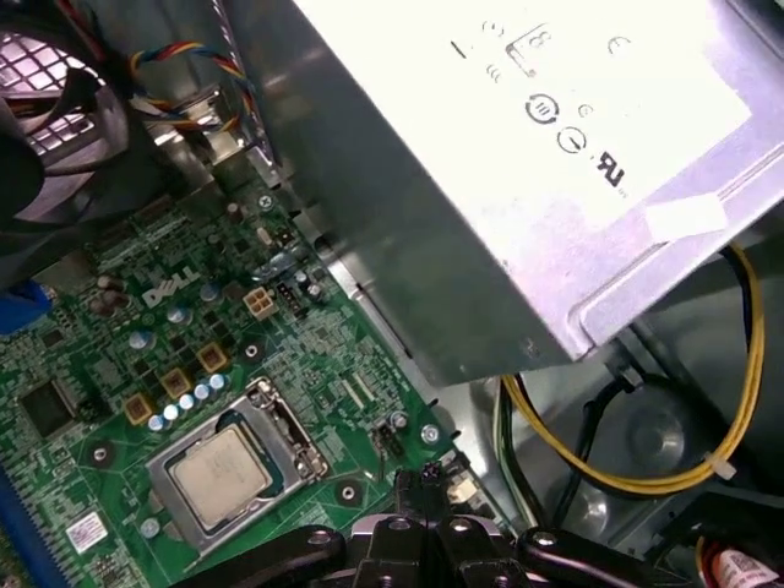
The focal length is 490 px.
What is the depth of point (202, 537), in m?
0.196
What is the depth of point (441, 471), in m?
0.209
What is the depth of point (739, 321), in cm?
17.6
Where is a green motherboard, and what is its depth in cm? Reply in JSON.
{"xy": [202, 401], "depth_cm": 20.9}
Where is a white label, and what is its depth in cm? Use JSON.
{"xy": [88, 529], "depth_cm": 19.7}
